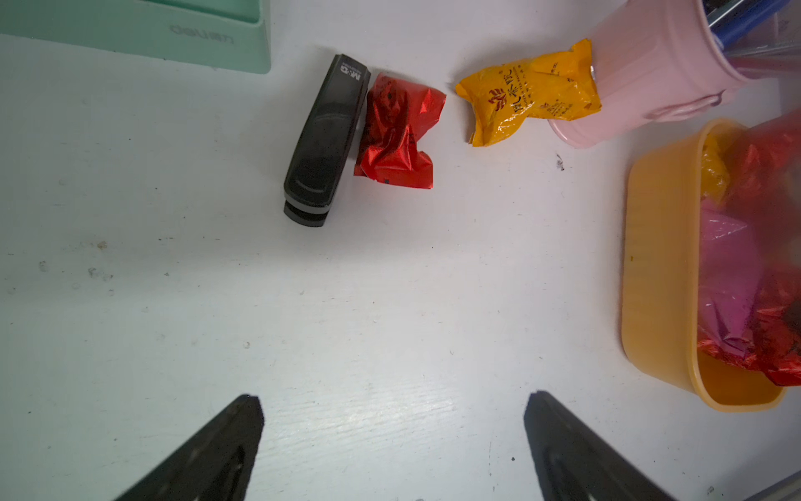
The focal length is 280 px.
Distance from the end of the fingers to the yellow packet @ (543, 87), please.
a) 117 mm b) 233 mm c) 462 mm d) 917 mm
b
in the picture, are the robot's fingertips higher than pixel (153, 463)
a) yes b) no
a
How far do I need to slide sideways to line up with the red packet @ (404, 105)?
5 mm to the right
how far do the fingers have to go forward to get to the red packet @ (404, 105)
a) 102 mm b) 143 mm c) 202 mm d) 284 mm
b
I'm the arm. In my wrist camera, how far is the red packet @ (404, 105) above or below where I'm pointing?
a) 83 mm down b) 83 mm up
b
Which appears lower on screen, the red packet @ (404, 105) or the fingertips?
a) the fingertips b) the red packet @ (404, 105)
a
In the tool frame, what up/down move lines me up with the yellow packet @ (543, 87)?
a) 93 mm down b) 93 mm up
b
